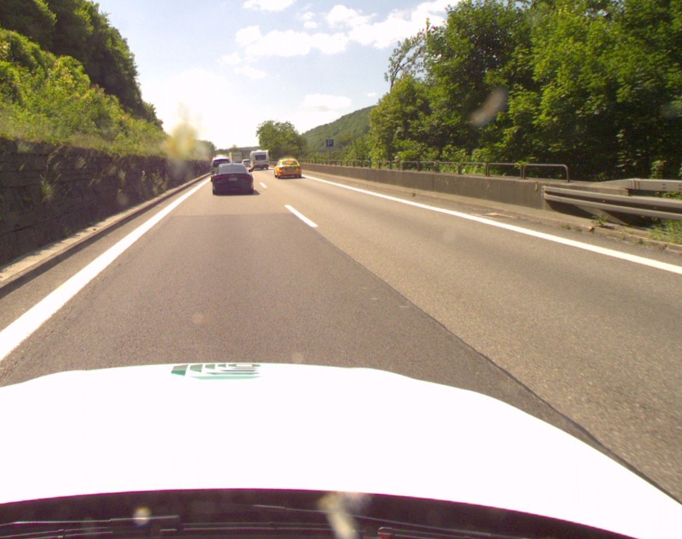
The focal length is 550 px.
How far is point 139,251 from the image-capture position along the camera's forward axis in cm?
894

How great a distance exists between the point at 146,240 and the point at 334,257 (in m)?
3.93

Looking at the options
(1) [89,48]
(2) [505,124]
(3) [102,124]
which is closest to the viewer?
(3) [102,124]

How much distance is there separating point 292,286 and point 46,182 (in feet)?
18.4

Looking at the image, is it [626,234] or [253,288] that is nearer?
[253,288]

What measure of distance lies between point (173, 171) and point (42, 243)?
2392 centimetres

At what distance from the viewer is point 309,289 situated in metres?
6.50

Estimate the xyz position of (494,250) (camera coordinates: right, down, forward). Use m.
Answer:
(2.34, -0.37, 9.86)

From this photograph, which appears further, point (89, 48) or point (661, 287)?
point (89, 48)

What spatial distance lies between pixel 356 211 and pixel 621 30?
11709mm

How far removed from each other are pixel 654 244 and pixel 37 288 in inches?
376

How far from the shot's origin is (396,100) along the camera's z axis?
37237 millimetres

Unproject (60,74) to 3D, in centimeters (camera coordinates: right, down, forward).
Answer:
(-1348, -902, 2321)

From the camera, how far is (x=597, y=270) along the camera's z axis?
8.42 meters

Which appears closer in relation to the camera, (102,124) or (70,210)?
(70,210)

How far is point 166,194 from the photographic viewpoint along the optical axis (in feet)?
76.6

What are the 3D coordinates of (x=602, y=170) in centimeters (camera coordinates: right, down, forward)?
(1021, -417, 2507)

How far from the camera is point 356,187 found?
27.9 meters

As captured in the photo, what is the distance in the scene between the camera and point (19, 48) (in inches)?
776

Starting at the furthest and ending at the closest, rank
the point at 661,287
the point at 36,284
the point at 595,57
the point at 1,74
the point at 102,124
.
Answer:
1. the point at 102,124
2. the point at 595,57
3. the point at 1,74
4. the point at 661,287
5. the point at 36,284

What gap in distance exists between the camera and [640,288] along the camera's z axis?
740 centimetres

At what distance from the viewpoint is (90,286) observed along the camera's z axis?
21.0 ft

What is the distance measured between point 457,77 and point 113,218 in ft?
52.4
